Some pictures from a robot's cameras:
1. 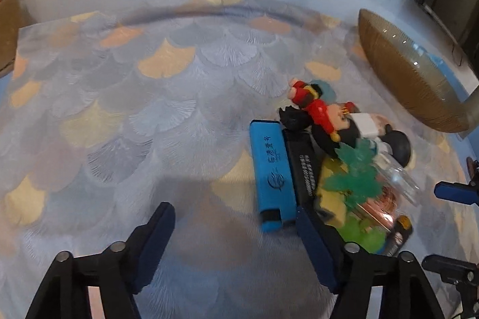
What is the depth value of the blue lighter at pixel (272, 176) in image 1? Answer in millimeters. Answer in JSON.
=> {"value_mm": 135}
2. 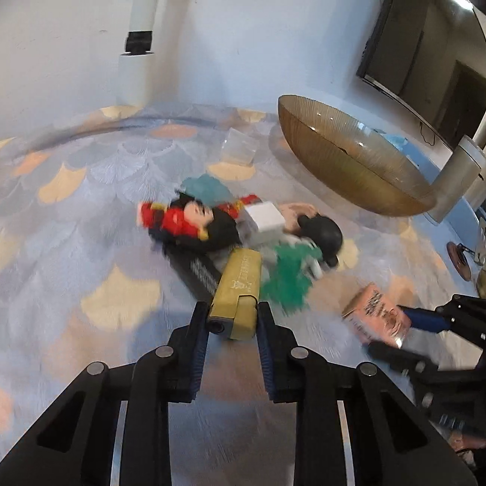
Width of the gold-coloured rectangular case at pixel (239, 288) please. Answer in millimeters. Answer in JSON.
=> {"value_mm": 23}
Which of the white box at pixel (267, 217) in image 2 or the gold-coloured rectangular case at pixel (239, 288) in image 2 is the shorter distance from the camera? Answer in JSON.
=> {"value": "gold-coloured rectangular case"}
